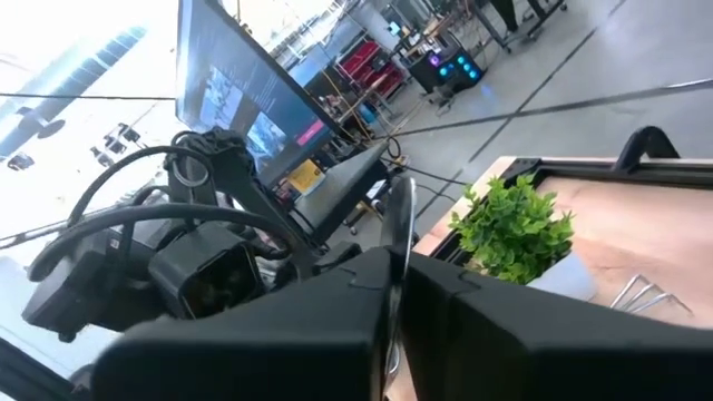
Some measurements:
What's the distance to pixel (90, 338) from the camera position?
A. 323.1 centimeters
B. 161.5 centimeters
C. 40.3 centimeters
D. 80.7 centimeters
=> A
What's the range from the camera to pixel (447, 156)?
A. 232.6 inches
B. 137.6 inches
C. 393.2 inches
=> B
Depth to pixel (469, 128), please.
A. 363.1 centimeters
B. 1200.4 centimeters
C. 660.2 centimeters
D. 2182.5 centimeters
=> A
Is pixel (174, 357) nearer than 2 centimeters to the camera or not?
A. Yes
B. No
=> B
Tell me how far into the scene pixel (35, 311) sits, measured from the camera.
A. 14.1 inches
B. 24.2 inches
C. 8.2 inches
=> C
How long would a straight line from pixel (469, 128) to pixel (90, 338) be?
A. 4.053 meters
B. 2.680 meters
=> A
